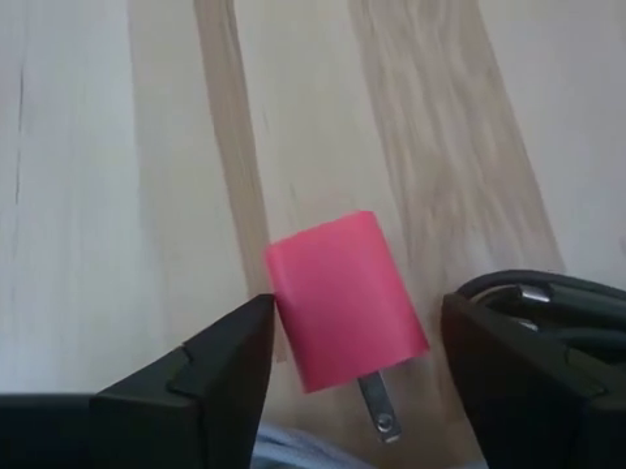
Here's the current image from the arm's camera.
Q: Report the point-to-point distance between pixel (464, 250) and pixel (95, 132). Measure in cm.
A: 14.1
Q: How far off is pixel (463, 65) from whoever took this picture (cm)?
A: 15.1
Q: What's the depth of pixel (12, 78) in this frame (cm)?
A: 17.3
